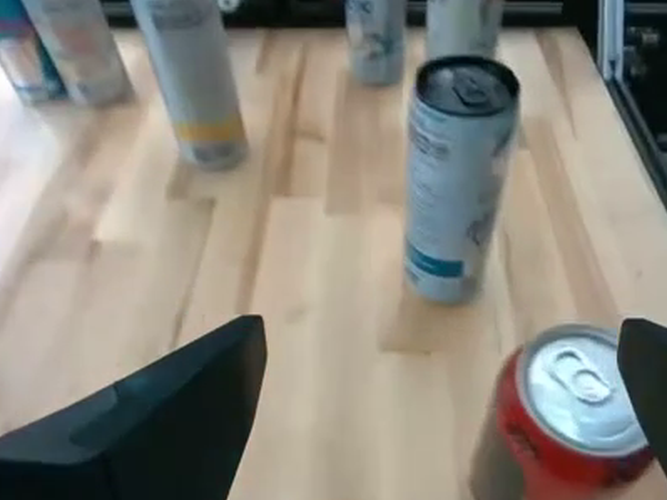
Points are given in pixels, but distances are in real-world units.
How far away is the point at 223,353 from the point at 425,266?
0.873 ft

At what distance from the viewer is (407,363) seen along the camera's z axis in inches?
13.47

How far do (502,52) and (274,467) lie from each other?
0.479 meters

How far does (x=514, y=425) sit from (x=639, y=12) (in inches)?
23.01

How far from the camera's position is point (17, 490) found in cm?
5.0

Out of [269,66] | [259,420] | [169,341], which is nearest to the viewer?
[259,420]

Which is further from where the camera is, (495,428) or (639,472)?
(495,428)

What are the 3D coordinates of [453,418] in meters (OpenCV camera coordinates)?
(0.072, 0.100, 0.315)

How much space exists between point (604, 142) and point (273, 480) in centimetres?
39.4

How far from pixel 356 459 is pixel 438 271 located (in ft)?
0.401

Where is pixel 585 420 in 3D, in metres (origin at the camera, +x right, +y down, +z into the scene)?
(0.091, 0.062, 0.187)

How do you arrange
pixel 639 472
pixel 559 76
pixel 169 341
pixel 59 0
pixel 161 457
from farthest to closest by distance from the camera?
pixel 559 76, pixel 59 0, pixel 169 341, pixel 639 472, pixel 161 457

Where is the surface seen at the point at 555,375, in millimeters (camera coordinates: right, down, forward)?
(85, 48, 200)

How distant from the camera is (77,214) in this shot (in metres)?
0.452

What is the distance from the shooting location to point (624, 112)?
1.617 ft

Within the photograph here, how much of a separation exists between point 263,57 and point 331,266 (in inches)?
11.80

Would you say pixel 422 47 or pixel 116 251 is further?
pixel 422 47

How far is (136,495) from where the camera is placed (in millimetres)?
67

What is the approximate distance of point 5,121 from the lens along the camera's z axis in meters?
0.539

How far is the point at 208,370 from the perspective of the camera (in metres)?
0.084

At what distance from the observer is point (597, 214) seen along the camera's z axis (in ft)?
1.347

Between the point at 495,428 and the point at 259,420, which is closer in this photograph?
the point at 495,428

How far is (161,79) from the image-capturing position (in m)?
0.416
